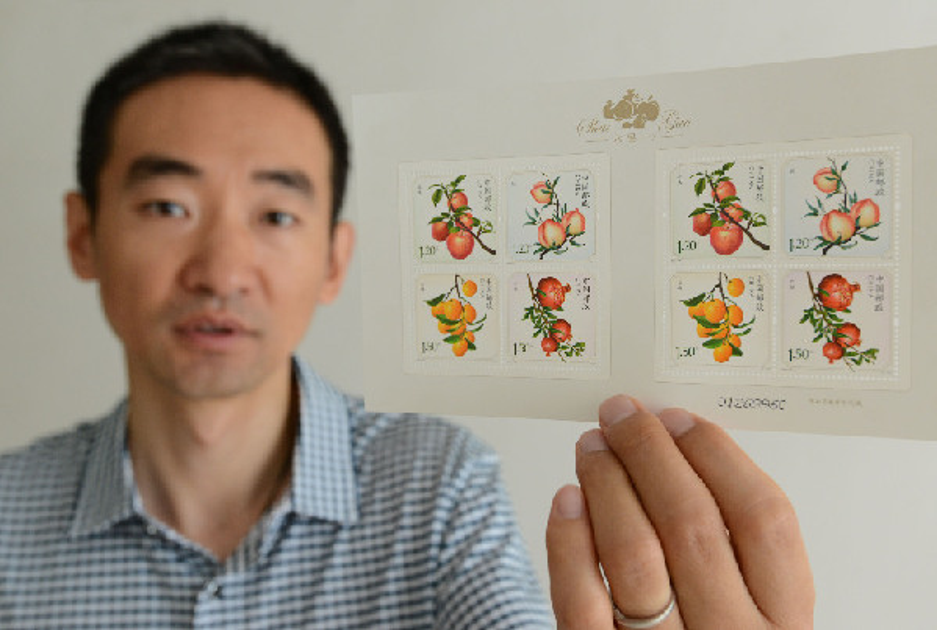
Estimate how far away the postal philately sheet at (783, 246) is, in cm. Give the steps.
Edge pixels: (656, 262), (911, 262)
Actual size ≈ 7.6 cm
Apparent size = 911 - 656 = 255 px
Focal length ≈ 910 px
Depth = focal length * actual size / apparent size = 910 * 7.6 / 255 = 27.1 cm
